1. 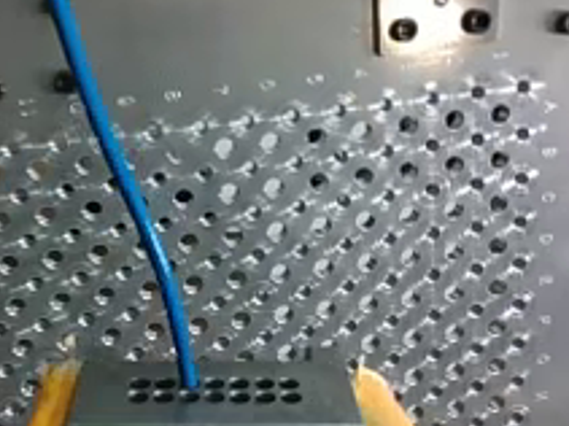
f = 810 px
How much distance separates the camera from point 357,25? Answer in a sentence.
Point 357,25 appears at a camera distance of 0.350 m.
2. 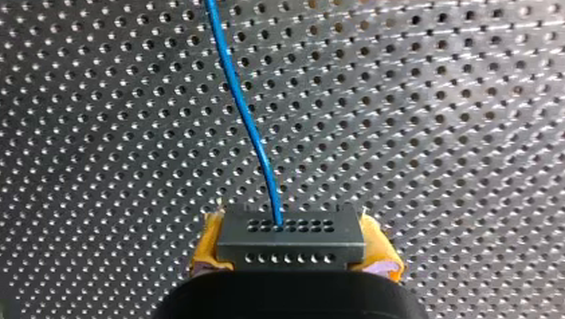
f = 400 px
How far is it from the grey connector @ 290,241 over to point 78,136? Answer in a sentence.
Measured point to point, the grey connector @ 290,241 and point 78,136 are 0.344 m apart.
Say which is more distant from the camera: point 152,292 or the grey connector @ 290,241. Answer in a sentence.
Looking at point 152,292 and the grey connector @ 290,241, the one further back is point 152,292.
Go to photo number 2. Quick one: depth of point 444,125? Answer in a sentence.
Along the camera's viewing axis, point 444,125 is 0.344 m out.
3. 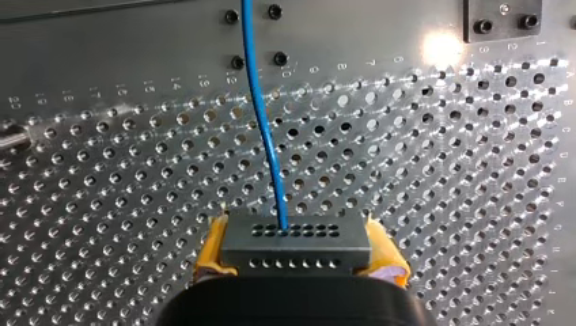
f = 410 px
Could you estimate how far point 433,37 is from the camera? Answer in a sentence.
Point 433,37 has a depth from the camera of 0.287 m.
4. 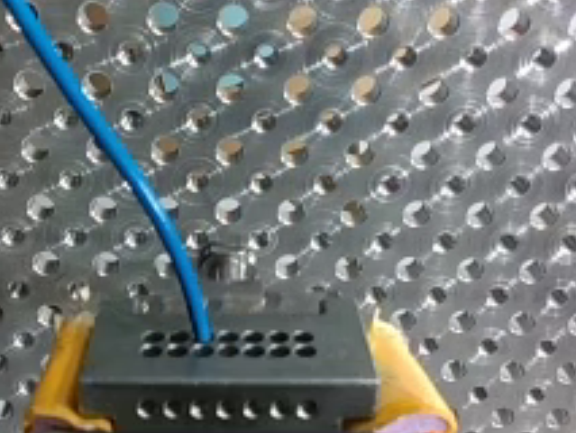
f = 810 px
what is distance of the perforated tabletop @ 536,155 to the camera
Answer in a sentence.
The perforated tabletop @ 536,155 appears at a camera distance of 0.261 m.
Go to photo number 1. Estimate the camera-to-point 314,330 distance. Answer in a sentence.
The depth of point 314,330 is 0.379 m.
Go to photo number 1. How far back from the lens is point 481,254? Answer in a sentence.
In camera coordinates, point 481,254 has a depth of 0.384 m.
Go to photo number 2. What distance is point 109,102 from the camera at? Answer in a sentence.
Point 109,102 appears at a camera distance of 0.374 m.
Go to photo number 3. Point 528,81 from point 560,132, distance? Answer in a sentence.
As the crow flies, point 528,81 to point 560,132 is 0.049 m.
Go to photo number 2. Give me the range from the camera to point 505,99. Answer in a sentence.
Point 505,99 appears at a camera distance of 0.331 m.
